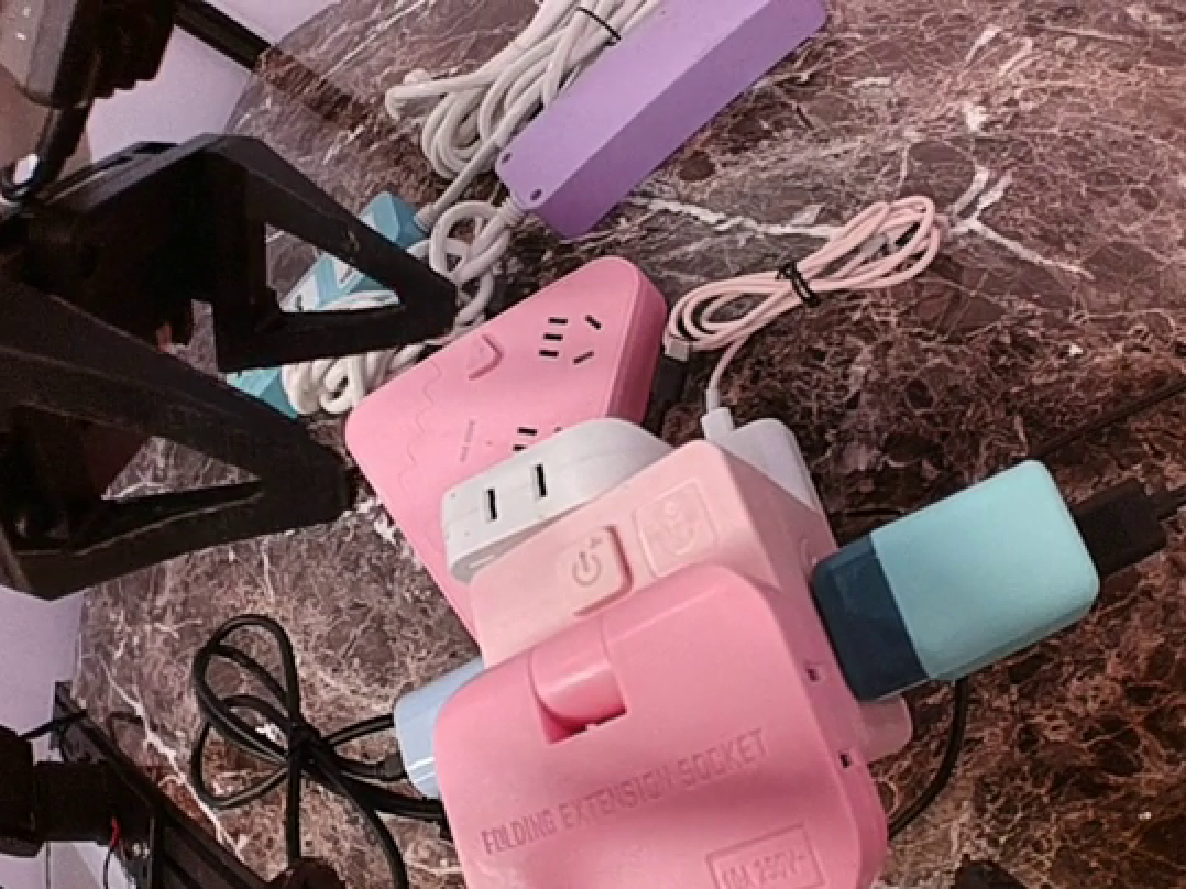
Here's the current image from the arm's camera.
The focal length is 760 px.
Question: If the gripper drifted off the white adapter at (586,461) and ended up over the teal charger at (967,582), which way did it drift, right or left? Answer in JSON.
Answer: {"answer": "right"}

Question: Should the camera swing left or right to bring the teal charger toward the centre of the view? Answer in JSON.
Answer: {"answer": "right"}

